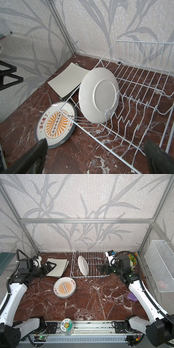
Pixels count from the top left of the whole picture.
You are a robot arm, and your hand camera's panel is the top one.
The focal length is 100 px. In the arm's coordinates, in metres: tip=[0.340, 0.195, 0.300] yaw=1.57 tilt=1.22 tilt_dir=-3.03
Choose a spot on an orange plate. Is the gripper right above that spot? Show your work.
Orange plate: at (55, 123)
Where the gripper would land: (121, 169)
Gap right in the picture ~ -0.274 m
Gap up in the picture ~ 0.169 m
Picture right, in the arm's axes = (cos(yaw), sin(yaw)) = (cos(1.57), sin(1.57)) = (0.001, 1.000)
Picture up, in the arm's axes = (-sin(yaw), cos(yaw)) = (-1.000, 0.001)
Move = gap right * picture right + gap up * picture up = -0.274 * (0.001, 1.000) + 0.169 * (-1.000, 0.001) = (-0.169, -0.274) m
Goal = tip + move = (0.340, 0.195) + (-0.169, -0.274) = (0.171, -0.079) m
Length of the move = sqrt((-0.169)**2 + (-0.274)**2) = 0.322 m
Lined up (within 0.02 m)? 0.322 >= 0.02, so no
